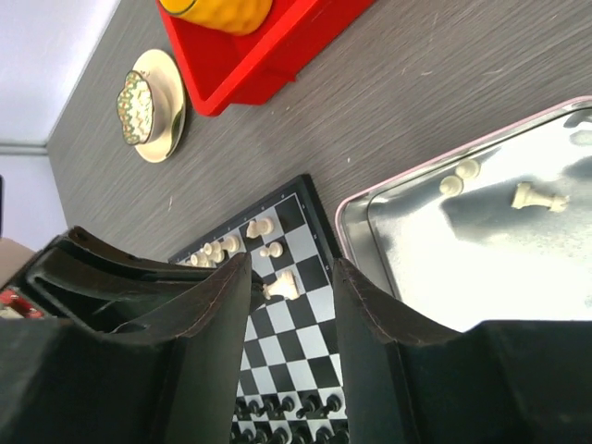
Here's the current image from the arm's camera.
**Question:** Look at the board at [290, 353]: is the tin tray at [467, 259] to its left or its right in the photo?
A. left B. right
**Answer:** B

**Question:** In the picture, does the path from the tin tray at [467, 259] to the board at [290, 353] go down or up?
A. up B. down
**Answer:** B

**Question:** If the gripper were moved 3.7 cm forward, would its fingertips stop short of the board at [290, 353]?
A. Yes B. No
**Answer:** A

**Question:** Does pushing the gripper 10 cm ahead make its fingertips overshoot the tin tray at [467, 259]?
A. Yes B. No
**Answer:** A

